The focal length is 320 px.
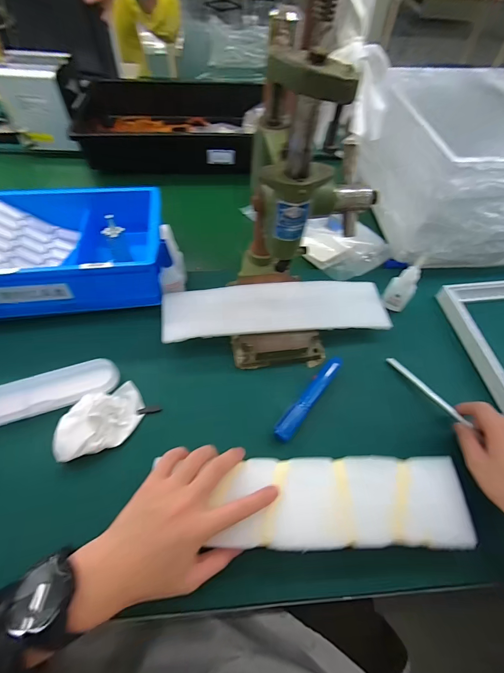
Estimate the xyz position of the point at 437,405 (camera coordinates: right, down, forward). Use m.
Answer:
(0.243, 0.091, 0.414)

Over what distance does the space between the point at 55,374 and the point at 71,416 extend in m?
0.081

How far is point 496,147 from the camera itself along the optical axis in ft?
1.523

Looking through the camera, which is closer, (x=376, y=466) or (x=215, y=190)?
(x=376, y=466)

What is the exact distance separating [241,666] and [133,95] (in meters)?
1.085

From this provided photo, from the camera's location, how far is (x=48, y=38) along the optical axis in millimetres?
741

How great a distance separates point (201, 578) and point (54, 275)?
1.309 ft

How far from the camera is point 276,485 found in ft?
1.076

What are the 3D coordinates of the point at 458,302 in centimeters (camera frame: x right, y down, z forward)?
(32.1, -5.3, 49.1)

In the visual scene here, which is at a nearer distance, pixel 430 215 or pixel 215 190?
pixel 430 215

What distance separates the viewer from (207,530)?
0.963 ft

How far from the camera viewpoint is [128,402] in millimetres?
413

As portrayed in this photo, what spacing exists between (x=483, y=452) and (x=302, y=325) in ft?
0.852

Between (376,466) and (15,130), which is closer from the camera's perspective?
(376,466)

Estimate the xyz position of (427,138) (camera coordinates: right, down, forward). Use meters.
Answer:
(0.243, -0.274, 0.436)

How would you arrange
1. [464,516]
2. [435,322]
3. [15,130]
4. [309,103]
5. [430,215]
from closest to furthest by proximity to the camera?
1. [309,103]
2. [464,516]
3. [430,215]
4. [435,322]
5. [15,130]

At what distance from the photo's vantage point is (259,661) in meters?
0.377

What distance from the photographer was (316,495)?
328 mm

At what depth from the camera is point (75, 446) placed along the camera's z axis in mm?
362

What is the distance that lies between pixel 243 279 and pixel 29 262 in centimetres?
32.8

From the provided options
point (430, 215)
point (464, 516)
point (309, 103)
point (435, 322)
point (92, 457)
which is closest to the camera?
point (309, 103)

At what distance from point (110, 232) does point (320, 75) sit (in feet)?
1.243

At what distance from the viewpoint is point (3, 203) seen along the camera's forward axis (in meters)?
0.498
